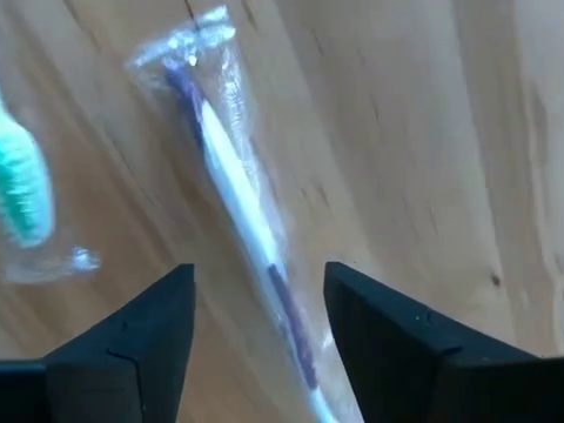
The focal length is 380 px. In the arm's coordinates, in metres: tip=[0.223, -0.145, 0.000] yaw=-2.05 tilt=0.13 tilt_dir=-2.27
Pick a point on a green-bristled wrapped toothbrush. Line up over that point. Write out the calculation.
Green-bristled wrapped toothbrush: at (5, 176)
Spot straight below the gripper: (258, 254)
Offset right in the picture ≈ -0.066 m
Offset up in the picture ≈ 0.031 m
Picture right, in the arm's axes = (cos(yaw), sin(yaw)) = (cos(-2.05), sin(-2.05)) = (-0.461, -0.887)
Picture up, in the arm's axes = (-sin(yaw), cos(yaw)) = (0.887, -0.461)
Move = offset right · picture right + offset up · picture up = -0.066 · (-0.461, -0.887) + 0.031 · (0.887, -0.461) = (0.058, 0.044) m
Target = tip + move = (0.223, -0.145) + (0.058, 0.044) = (0.281, -0.101) m
Distance to move = √(0.058² + 0.044²) = 0.073 m
Lined up already (within 0.02 m)? 0.073 ≥ 0.02, so no
